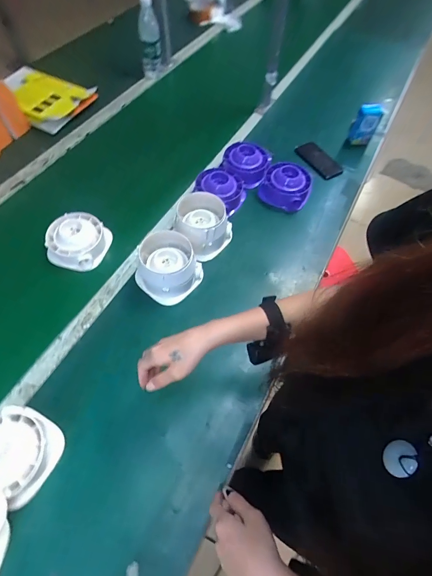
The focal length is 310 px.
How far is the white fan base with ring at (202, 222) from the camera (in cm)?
76.1
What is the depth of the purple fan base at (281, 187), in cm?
86.5
